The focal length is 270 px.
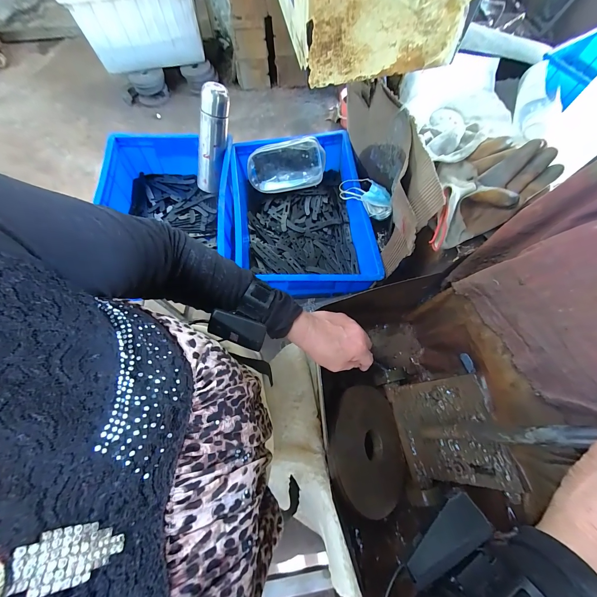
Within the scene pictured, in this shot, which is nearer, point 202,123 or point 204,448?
point 204,448

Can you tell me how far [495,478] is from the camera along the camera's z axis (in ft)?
1.21

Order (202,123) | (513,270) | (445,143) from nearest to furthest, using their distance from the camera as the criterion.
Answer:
(513,270), (445,143), (202,123)

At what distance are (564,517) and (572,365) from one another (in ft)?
0.52

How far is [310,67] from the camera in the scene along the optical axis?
1.079ft

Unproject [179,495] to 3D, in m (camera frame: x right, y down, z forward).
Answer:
(-0.071, 0.119, 0.162)

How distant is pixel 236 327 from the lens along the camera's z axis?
0.32 meters

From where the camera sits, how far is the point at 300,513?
54.9cm

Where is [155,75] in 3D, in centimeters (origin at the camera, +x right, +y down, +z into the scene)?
(-86.3, -134.5, 162.7)

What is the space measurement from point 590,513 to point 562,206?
31.1 centimetres

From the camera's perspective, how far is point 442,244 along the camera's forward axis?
0.41m

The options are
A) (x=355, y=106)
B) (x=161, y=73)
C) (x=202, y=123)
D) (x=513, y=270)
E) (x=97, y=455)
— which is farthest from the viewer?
(x=161, y=73)

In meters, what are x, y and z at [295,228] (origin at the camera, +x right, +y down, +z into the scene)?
(-0.008, -0.182, 0.698)

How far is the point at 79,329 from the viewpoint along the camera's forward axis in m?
0.15

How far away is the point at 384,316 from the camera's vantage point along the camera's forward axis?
22.48 inches

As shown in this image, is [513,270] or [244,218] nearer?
[513,270]

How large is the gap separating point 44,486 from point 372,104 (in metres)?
0.64

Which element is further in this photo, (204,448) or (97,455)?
(204,448)

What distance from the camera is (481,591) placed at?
0.17 metres

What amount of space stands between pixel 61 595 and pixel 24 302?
13.7 centimetres

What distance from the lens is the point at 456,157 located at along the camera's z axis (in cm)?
42.5

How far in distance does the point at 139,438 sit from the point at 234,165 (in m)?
0.68

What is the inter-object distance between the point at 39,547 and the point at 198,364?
10.8cm
